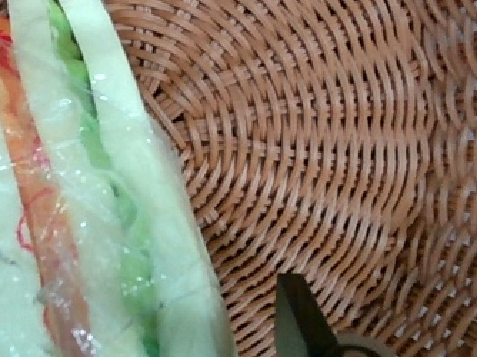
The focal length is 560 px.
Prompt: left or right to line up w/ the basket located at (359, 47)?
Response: Right, as far as I can tell.

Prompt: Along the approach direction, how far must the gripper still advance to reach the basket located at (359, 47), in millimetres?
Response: Roughly 39 millimetres ahead of the tips.

